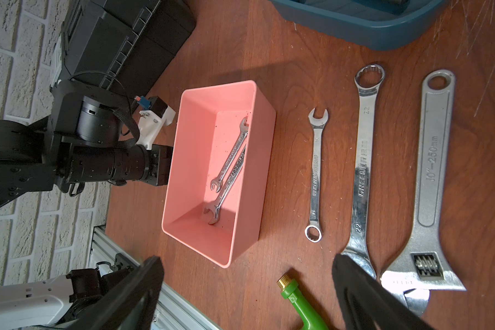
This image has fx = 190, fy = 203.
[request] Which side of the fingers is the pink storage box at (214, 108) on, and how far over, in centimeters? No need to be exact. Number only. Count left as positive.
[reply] 8
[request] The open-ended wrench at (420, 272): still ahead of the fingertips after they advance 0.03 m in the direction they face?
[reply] Yes
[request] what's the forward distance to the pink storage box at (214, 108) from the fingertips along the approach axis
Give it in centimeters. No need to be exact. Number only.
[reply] 31
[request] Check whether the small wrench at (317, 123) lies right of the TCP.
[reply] Yes
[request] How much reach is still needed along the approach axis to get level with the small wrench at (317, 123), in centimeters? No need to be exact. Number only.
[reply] 20
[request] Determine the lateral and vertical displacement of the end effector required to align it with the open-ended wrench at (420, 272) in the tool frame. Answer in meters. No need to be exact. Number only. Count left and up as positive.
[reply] [-0.17, -0.09]
